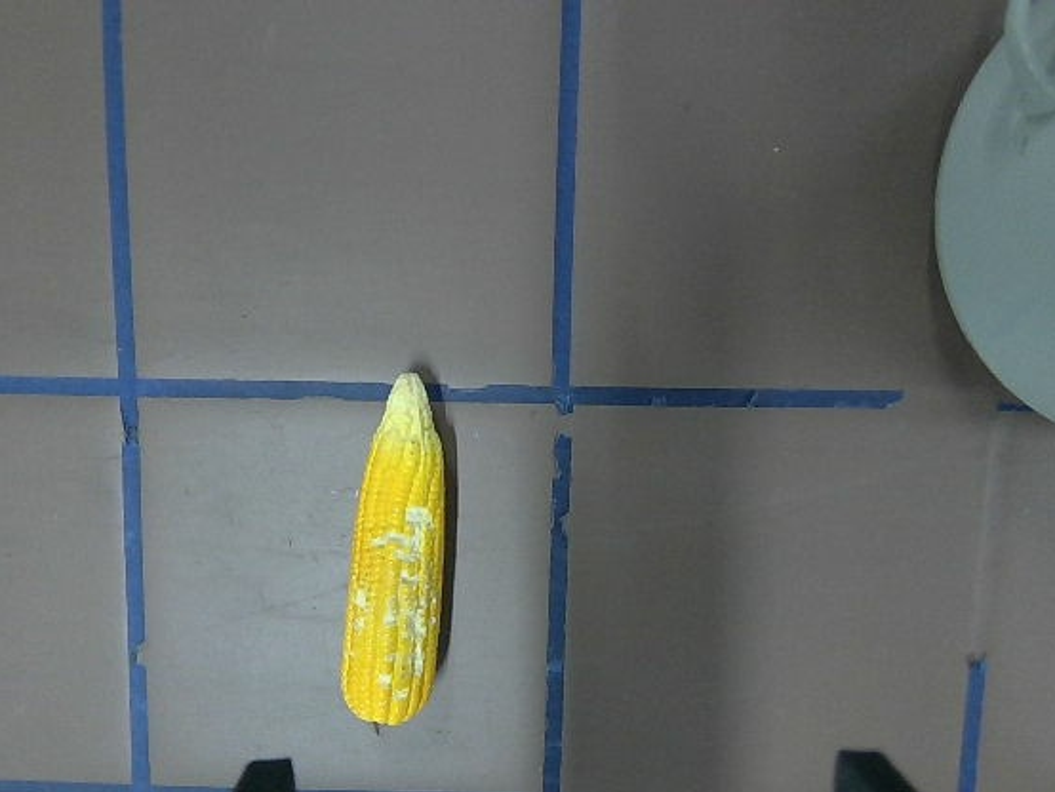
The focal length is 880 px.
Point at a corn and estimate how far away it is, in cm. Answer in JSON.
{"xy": [389, 667], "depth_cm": 45.4}
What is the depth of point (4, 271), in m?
0.477
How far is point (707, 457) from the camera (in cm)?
48.6
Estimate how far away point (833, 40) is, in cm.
45.4
